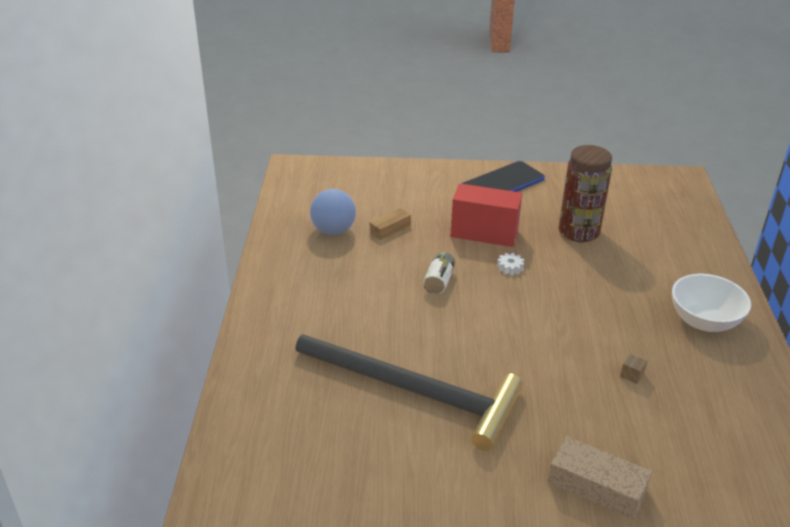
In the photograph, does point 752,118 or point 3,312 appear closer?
point 3,312

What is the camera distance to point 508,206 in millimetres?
1335

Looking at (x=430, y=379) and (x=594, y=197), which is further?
(x=594, y=197)

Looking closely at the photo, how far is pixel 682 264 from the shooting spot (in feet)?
4.399

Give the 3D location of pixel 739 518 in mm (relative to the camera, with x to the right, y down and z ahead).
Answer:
(377, 279, 972)

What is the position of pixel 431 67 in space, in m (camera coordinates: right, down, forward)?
(0.155, -0.829, 3.754)

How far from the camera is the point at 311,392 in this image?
1.117 meters

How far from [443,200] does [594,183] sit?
0.886ft

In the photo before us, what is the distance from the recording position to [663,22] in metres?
4.179

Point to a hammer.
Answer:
(425, 386)

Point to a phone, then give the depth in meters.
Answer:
(508, 178), 1.518 meters

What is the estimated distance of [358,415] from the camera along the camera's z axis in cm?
108.7

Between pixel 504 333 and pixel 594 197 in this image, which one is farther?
pixel 594 197

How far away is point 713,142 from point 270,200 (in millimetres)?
2283

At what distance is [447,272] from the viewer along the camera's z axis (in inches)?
50.18

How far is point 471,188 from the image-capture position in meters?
1.372

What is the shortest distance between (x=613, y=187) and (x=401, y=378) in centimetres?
61.0

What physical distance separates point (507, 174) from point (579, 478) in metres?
0.676

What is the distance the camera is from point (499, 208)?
1.336 m
